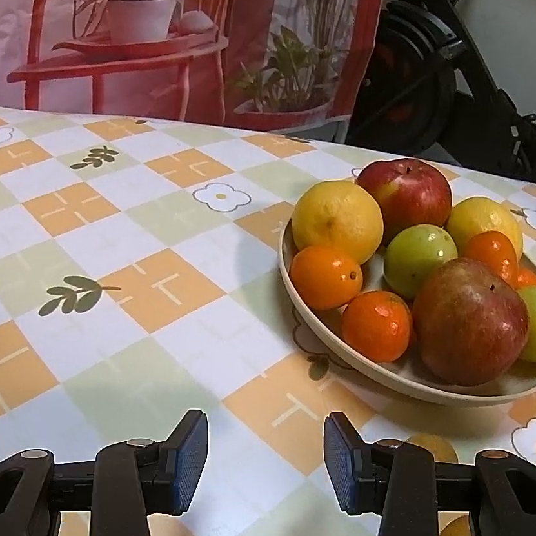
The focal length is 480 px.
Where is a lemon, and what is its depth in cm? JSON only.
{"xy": [335, 214], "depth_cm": 26.6}
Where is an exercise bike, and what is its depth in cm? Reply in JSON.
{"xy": [410, 106], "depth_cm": 126.3}
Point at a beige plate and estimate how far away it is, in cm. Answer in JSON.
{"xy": [389, 377], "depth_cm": 22.2}
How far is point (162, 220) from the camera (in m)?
0.327
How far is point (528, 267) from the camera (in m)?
0.315
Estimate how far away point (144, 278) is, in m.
0.282
